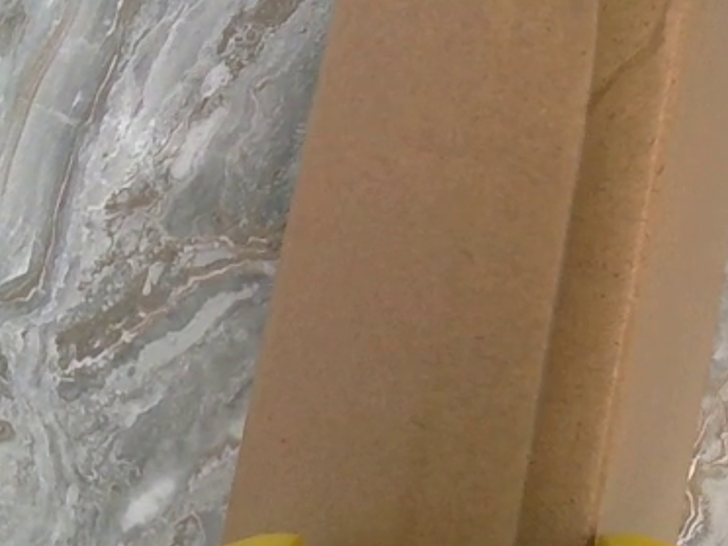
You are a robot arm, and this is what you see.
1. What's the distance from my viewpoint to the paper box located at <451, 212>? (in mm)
96 mm
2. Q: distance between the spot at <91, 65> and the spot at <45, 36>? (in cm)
4.4 cm
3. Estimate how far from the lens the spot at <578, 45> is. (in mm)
93 mm
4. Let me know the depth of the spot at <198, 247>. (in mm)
343 mm
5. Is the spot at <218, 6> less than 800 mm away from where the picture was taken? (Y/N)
Y
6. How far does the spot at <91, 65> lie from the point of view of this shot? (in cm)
40.4 cm
